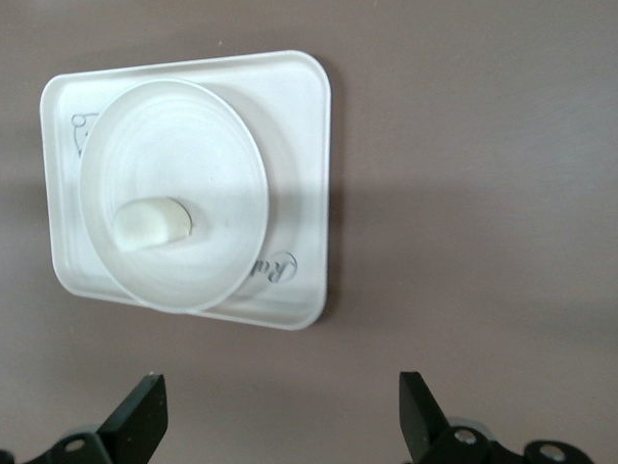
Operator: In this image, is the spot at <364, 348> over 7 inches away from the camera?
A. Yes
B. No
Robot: A
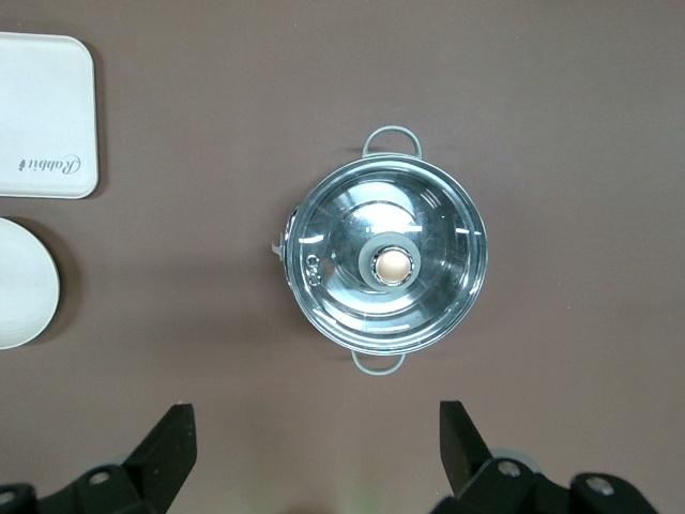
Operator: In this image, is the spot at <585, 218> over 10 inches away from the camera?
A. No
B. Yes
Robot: B
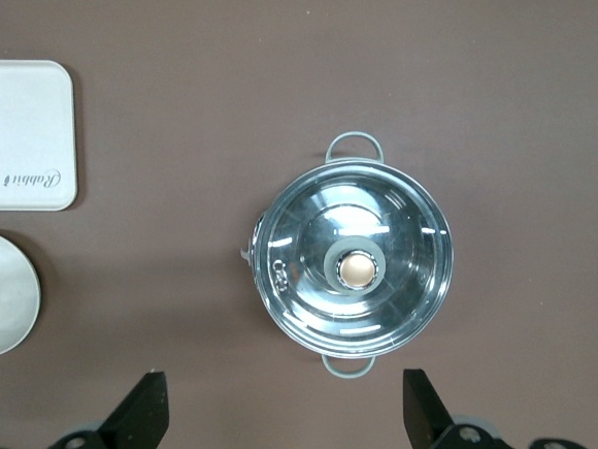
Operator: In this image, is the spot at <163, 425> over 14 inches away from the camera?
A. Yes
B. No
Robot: B
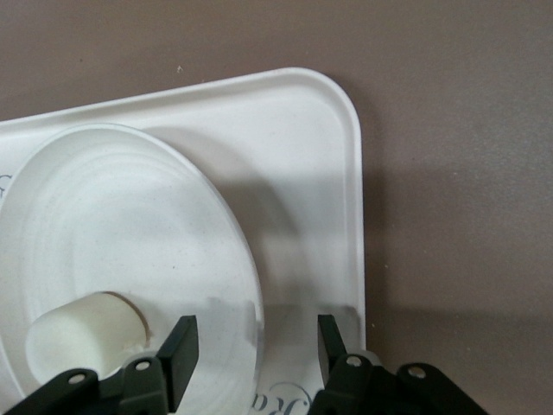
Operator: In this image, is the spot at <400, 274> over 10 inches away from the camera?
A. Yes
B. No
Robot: B
